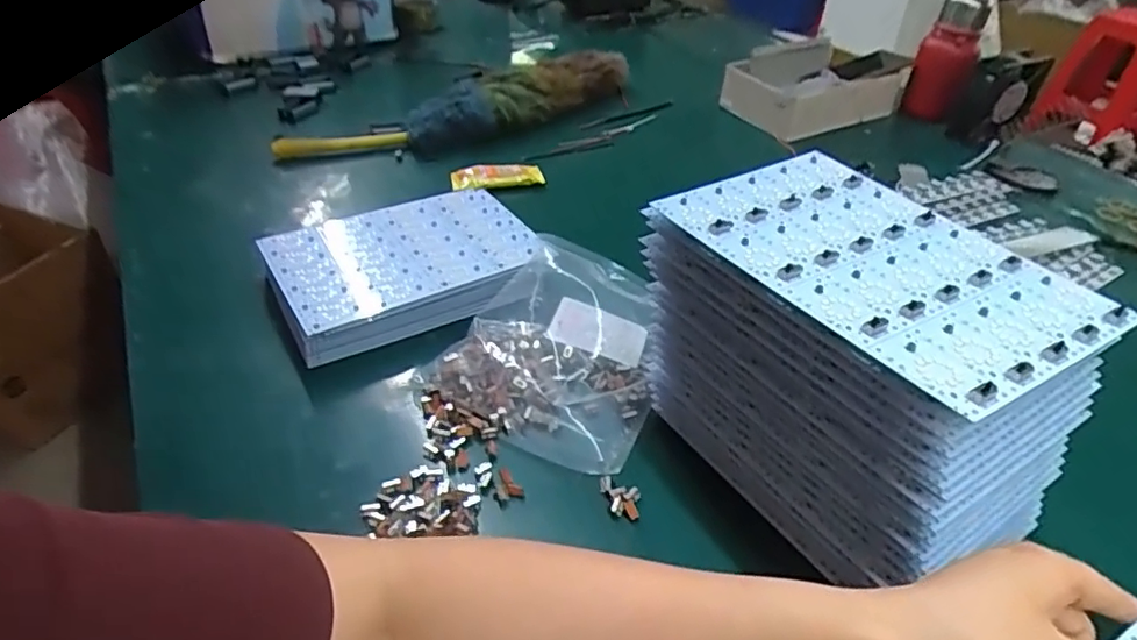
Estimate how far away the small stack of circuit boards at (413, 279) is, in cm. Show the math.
Opposite edges: (281, 312), (535, 233)
Actual size ≈ 27.2 cm
Size in the image = √((535 − 281)² + (312 − 233)²) = 266 px
Focal length ≈ 670 px
Depth = focal length × actual size / size in the image = 670 × 27.2 / 266 = 68.5 cm
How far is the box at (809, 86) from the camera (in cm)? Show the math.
Opposite edges: (719, 104), (912, 60)
Actual size ≈ 30.9 cm
Size in the image = √((912 − 719)² + (104 − 60)²) = 198 px
Depth = focal length × actual size / size in the image = 670 × 30.9 / 198 = 104.6 cm
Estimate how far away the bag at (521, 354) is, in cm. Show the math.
Opposite edges: (435, 357), (623, 469)
Actual size ≈ 19.5 cm
Size in the image = √((623 − 435)² + (469 − 357)²) = 219 px
Depth = focal length × actual size / size in the image = 670 × 19.5 / 219 = 59.7 cm
